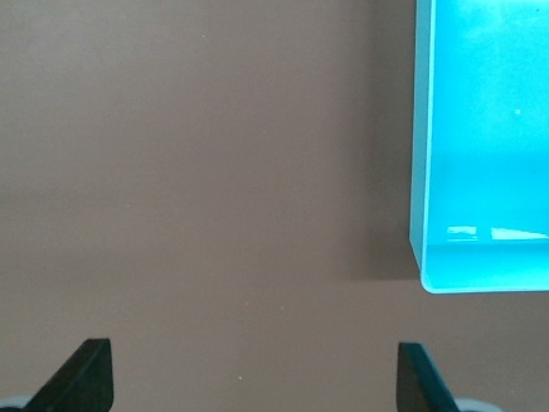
How far off is the spot at pixel <100, 169> from whoever took this picture? Use inches. Round it. Answer in JSON.

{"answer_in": 22}

How far off is the spot at pixel <47, 30> from whoever took this picture? Use inches. Round it. Answer in JSON.

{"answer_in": 20}

How far off is the spot at pixel <105, 98> from whoever took this picture? Use inches. Round it. Answer in JSON.

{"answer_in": 21}

How far off is the spot at pixel <390, 333> from whoever took this picture? Use inches. Round it. Answer in JSON.

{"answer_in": 23}

How far off is the spot at pixel <431, 236> from whoever took this picture? Use inches. Round it. Answer in JSON.

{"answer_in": 22}

How far off is the spot at pixel <210, 309> from whoever took this picture? Use inches. Round it. Answer in JSON.

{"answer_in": 24}

